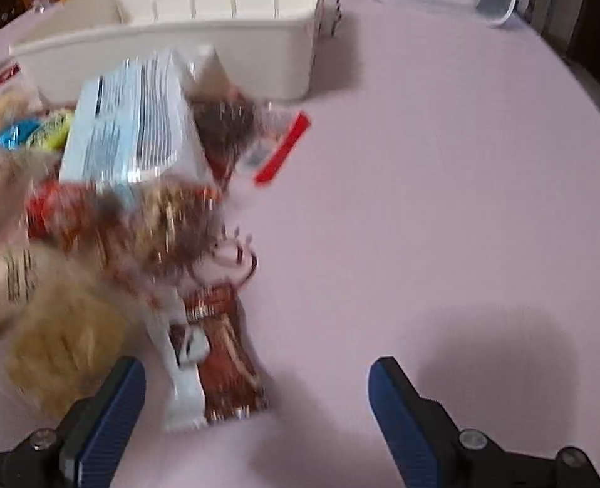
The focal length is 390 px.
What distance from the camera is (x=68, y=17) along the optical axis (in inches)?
13.70

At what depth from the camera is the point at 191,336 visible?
18.1cm

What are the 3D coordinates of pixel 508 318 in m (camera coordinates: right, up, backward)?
(0.130, -0.044, -0.209)

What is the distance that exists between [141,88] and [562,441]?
0.369m

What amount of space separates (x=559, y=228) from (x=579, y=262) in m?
0.032

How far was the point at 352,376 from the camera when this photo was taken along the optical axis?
0.616ft

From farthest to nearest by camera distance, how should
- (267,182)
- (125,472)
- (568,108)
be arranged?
1. (568,108)
2. (267,182)
3. (125,472)

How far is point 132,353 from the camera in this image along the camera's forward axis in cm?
18.7

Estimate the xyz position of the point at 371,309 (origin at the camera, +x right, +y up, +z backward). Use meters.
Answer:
(0.041, -0.036, -0.211)

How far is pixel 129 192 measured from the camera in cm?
23.5

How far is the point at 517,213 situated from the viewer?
0.259 m

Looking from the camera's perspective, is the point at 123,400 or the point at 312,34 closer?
the point at 123,400

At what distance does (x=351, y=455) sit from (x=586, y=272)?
0.219 meters

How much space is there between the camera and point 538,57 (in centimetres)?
45.1

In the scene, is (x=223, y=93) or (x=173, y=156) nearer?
(x=173, y=156)

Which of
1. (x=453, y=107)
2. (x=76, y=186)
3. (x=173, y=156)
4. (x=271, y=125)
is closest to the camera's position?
(x=76, y=186)

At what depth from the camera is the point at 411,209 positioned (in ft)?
0.839

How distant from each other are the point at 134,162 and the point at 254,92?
0.427 ft

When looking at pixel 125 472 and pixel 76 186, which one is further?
pixel 76 186

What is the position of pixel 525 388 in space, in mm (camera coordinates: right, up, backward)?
(133, -81, -183)

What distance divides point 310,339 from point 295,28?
0.219 m

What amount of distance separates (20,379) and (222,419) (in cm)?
10.8

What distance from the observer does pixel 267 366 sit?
19.0 cm
